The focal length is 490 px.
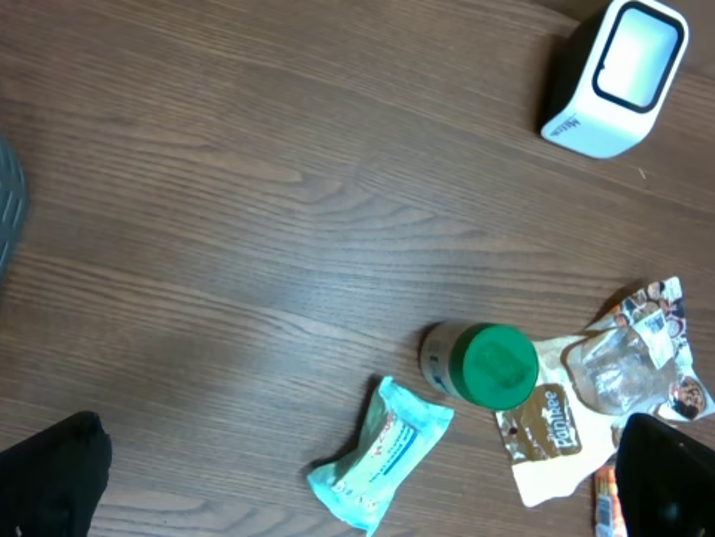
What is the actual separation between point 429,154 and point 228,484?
342 millimetres

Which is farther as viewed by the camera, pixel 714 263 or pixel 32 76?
pixel 714 263

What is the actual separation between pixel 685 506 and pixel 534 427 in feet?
1.392

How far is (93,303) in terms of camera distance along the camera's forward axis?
1.236 ft

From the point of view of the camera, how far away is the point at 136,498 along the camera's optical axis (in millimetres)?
374

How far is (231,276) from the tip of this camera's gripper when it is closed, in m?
0.329

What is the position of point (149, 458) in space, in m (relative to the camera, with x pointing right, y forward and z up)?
(-0.166, 0.379, -0.152)

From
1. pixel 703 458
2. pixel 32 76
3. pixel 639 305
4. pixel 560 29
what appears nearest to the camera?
pixel 703 458

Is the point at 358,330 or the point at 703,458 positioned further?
the point at 358,330

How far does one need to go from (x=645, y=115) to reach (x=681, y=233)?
0.162 m

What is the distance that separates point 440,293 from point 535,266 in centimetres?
10.7

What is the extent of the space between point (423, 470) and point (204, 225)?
290 millimetres

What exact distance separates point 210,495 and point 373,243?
0.829 ft

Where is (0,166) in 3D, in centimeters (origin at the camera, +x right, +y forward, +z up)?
(-22.7, 30.0, 6.5)

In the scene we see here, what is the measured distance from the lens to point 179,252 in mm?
397

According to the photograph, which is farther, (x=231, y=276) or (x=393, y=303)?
(x=393, y=303)

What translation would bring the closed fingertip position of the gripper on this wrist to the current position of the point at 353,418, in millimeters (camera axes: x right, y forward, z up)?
(0, 329, -97)

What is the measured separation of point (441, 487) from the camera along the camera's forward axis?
0.441 metres

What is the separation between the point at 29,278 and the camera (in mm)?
366

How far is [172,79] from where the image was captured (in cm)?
40.6

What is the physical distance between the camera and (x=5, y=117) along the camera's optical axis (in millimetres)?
370

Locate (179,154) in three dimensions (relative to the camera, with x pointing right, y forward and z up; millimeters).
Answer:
(-150, 403, 96)

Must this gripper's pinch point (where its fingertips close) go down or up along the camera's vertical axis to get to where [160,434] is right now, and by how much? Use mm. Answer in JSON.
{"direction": "down", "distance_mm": 99}

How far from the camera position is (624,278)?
0.513 meters

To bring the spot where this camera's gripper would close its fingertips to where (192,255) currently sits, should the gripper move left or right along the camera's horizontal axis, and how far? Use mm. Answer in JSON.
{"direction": "left", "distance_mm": 134}

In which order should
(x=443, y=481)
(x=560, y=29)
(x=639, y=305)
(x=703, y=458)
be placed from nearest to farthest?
(x=703, y=458) < (x=443, y=481) < (x=639, y=305) < (x=560, y=29)

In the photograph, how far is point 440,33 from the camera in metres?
0.478
